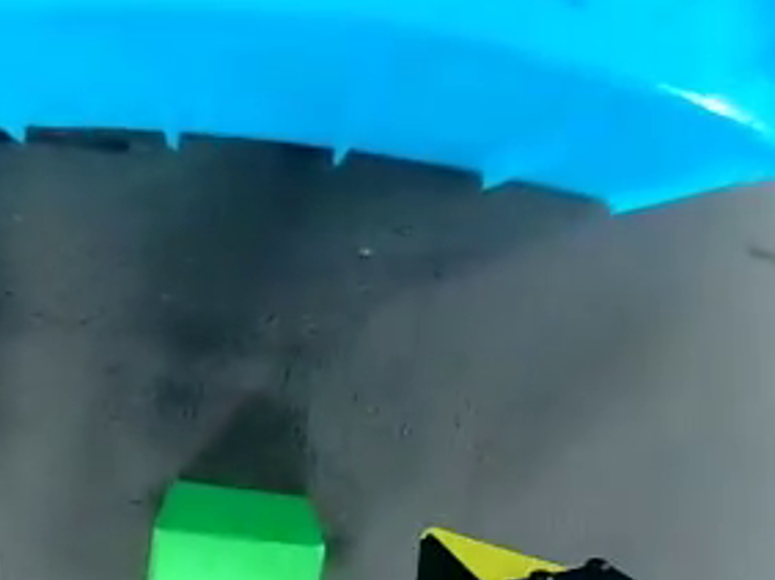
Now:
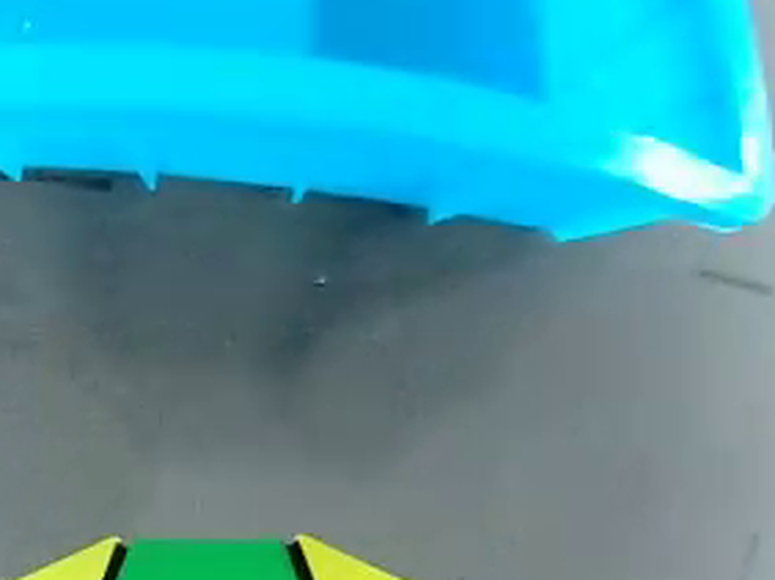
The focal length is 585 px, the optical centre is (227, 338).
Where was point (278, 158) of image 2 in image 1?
[320, 97]
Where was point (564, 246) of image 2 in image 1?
[619, 218]
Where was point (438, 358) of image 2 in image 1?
[490, 338]
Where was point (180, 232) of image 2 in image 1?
[205, 197]
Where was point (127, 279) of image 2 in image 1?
[147, 249]
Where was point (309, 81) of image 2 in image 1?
out of view
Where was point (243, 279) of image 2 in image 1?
[277, 249]
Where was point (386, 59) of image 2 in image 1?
hidden
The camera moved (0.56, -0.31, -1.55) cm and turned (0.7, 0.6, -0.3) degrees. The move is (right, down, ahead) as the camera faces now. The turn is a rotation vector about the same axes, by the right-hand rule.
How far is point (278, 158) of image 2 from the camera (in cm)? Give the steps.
Match in image 1: (320, 97)
Lens distortion: too large to triangulate
Depth ~ 10.7 cm
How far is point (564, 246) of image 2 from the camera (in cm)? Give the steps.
Match in image 1: (619, 218)
Lens distortion: too large to triangulate
Depth ~ 13.6 cm
